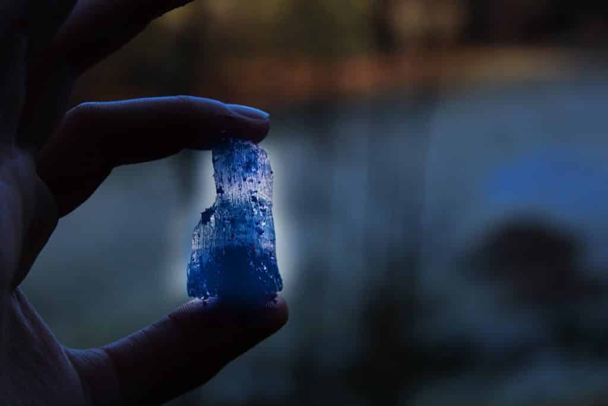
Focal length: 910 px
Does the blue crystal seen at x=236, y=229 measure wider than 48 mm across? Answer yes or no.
No
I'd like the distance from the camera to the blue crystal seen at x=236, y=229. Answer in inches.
About 10.6 in from the camera.
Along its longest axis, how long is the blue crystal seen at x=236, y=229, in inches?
It's about 1.9 in long.
